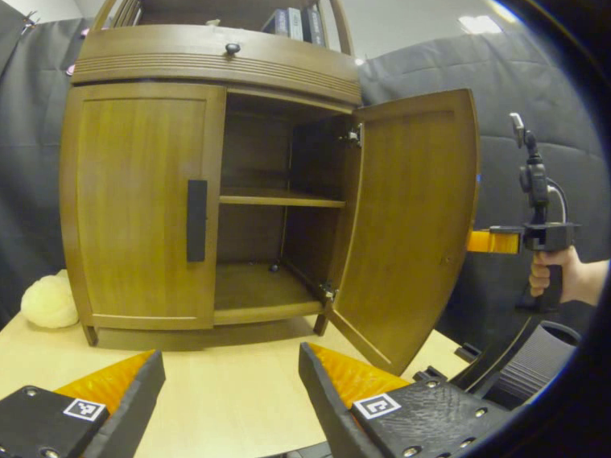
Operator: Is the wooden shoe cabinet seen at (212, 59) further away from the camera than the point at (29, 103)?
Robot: No
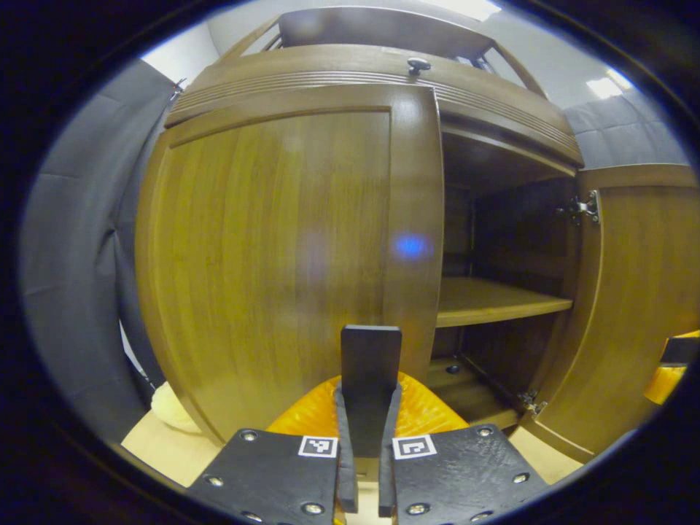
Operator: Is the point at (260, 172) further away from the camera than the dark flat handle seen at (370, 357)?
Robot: Yes
